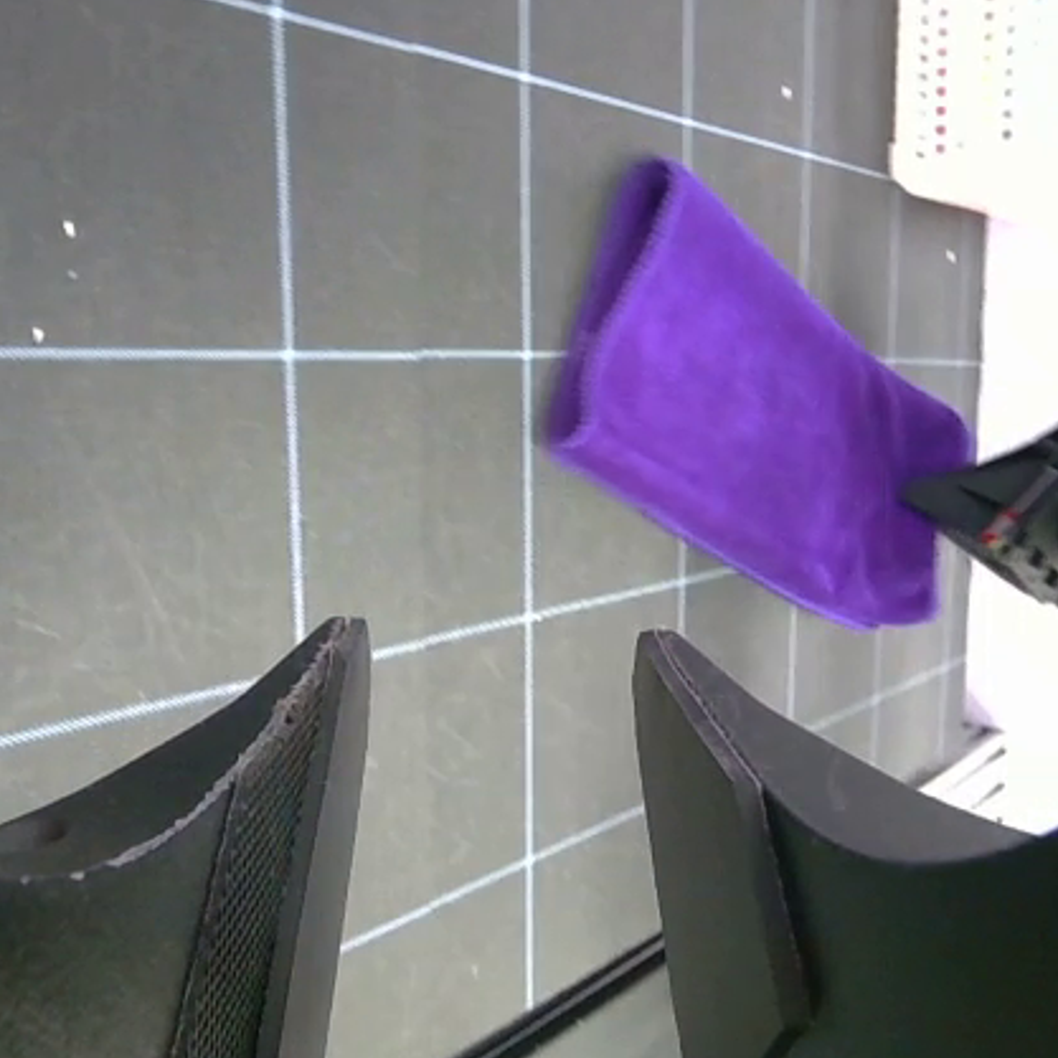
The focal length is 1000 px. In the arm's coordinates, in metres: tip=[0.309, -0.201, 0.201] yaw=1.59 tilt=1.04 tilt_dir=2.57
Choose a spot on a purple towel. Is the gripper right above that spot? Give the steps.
Purple towel: at (714, 397)
Spot straight below the gripper: (53, 548)
Offset right in the image: about 0.298 m
Offset up in the image: about 0.052 m
Image right, in the arm's axes = (cos(yaw), sin(yaw)) = (cos(1.59), sin(1.59)) = (-0.019, 1.000)
Image up, in the arm's axes = (-sin(yaw), cos(yaw)) = (-1.000, -0.019)
Move = offset right * image right + offset up * image up = 0.298 * (-0.019, 1.000) + 0.052 * (-1.000, -0.019) = (-0.058, 0.297) m
New position = tip + move = (0.309, -0.201) + (-0.058, 0.297) = (0.251, 0.096) m
Distance to move = sqrt((-0.058)^2 + 0.297^2) = 0.303 m
Lined up (within 0.02 m)? 0.303 >= 0.02, so no
